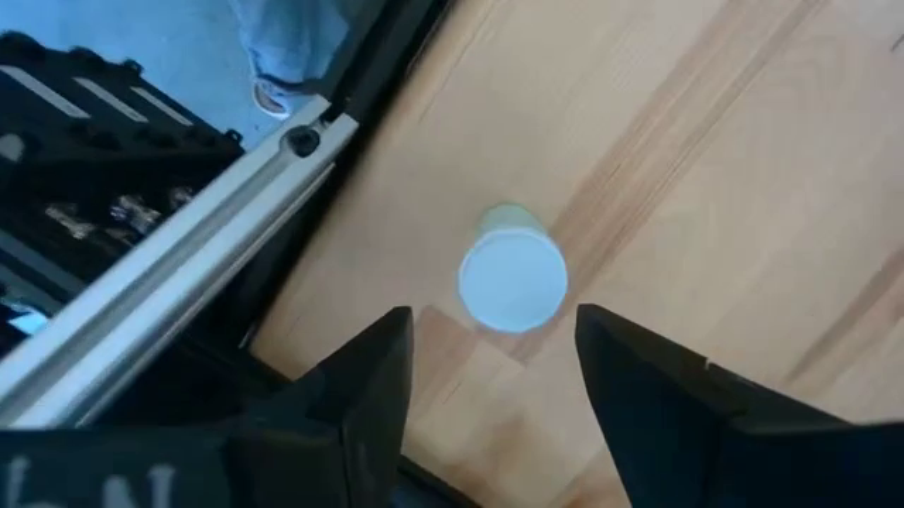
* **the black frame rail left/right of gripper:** left
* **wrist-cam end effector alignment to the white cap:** 0.4 cm right, 1.1 cm up
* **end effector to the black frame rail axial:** 7.6 cm
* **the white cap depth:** 11.0 cm
